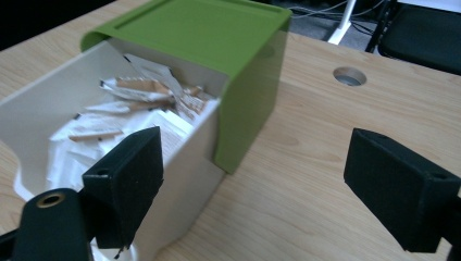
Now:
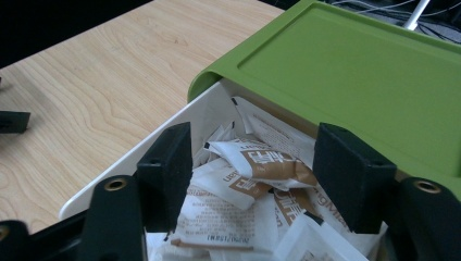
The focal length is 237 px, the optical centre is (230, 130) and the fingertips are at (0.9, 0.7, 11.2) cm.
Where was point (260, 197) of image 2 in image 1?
[138, 110]
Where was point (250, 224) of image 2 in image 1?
[124, 122]
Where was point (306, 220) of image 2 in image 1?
[157, 112]
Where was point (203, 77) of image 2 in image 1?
[91, 36]
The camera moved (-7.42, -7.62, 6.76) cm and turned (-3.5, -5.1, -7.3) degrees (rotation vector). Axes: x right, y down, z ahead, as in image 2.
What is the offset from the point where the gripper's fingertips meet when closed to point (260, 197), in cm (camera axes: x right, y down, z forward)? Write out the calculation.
In image 1: (138, 110)
Lens distortion: small
Without the rotation = (138, 110) rotated by (3.5, 5.1, 7.3) degrees = (165, 86)
Parallax in y = 86 - 197 = -111 px
Pixels from centre = 86 - 130 = -44 px
Depth = (focal length · move down - pixels from centre · move ahead) / parallax = (237 · (-7.62) - (-44) · 6.76) / (-111) = (-1805.94 - (-297.44)) / (-111) = -1508.5 / (-111) = 13.6 cm
Right of the camera = (x - centre x) · depth / focal length = (260 - 230) · 13.6 / 237 = 1.7 cm
Down from the camera = (y - centre y) · depth / focal length = (197 - 130) · 13.6 / 237 = 3.8 cm
Offset = (right, down, depth) - fingertips = (1.7, 3.8, 13.6) - (0.9, 0.7, 11.2) = (0.8, 3.1, 2.4) cm
Would the fingertips close on that exact spot? no
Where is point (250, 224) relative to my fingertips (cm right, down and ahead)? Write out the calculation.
In image 1: (124, 122)
Lens distortion: small
Without the rotation = (124, 122) rotated by (3.5, 5.1, 7.3) degrees = (151, 96)
Parallax in y = 96 - 224 = -128 px
Pixels from centre = 96 - 130 = -34 px
Depth = (focal length · move down - pixels from centre · move ahead) / parallax = (237 · (-7.62) - (-34) · 6.76) / (-128) = (-1805.94 - (-229.84)) / (-128) = -1576.1 / (-128) = 12.3 cm
Right of the camera = (x - centre x) · depth / focal length = (250 - 230) · 12.3 / 237 = 1.0 cm
Down from the camera = (y - centre y) · depth / focal length = (224 - 130) · 12.3 / 237 = 4.9 cm
Offset = (right, down, depth) - fingertips = (1.0, 4.9, 12.3) - (0.9, 0.7, 11.2) = (0.1, 4.2, 1.1) cm
Would the fingertips close on that exact spot? no
